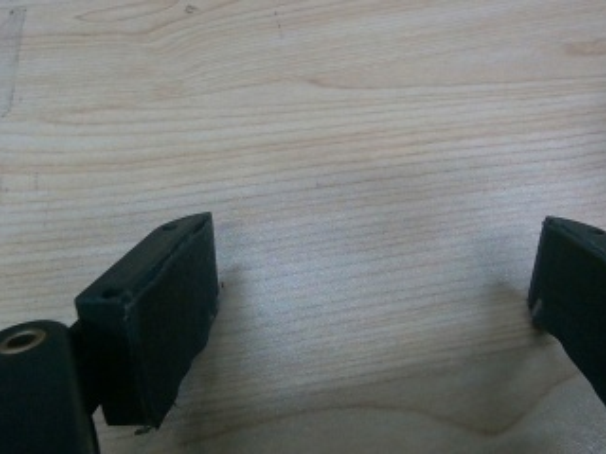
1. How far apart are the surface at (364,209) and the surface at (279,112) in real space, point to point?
4.4 cm
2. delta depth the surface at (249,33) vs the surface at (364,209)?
3.4 cm
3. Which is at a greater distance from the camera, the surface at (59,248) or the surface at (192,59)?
The surface at (192,59)
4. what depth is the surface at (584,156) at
11.9 cm
